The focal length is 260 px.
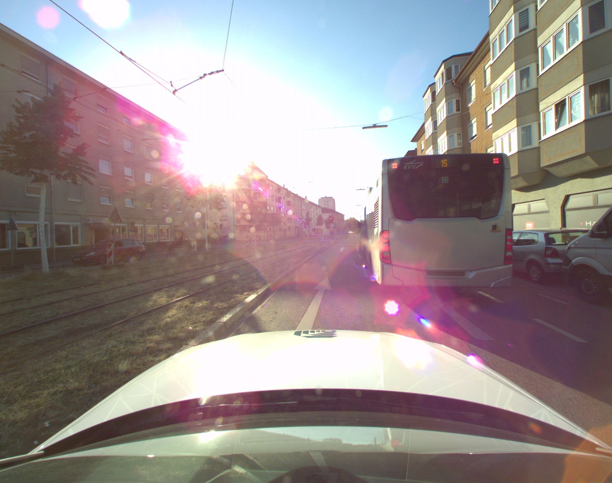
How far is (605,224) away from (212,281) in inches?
379

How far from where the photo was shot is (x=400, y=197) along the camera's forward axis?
5188 millimetres

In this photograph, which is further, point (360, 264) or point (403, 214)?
point (360, 264)

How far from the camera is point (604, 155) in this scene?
869cm

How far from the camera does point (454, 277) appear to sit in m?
5.06

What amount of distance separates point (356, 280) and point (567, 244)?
504 centimetres

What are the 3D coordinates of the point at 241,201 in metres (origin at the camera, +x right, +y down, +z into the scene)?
(-15.07, -9.27, 61.25)

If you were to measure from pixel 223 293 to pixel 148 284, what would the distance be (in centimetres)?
368

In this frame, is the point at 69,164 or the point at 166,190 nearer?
the point at 69,164

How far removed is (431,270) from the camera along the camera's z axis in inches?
200

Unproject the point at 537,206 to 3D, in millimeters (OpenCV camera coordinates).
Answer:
(11817, -1783, 12878)

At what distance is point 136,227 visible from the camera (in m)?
26.7

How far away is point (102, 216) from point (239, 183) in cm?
3814

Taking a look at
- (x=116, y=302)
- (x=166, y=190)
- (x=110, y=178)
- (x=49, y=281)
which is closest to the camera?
(x=116, y=302)

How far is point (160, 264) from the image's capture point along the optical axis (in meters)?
14.0

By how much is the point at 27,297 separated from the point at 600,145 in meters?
18.2

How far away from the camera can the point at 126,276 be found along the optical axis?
33.8 feet

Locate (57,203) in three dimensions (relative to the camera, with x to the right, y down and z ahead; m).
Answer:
(-18.35, -2.82, 19.50)

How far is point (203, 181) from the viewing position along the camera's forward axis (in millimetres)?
20091

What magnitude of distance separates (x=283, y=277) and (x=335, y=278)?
5.60ft

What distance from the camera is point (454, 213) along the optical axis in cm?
503

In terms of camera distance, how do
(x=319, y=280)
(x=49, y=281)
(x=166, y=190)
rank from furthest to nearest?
(x=166, y=190) → (x=49, y=281) → (x=319, y=280)
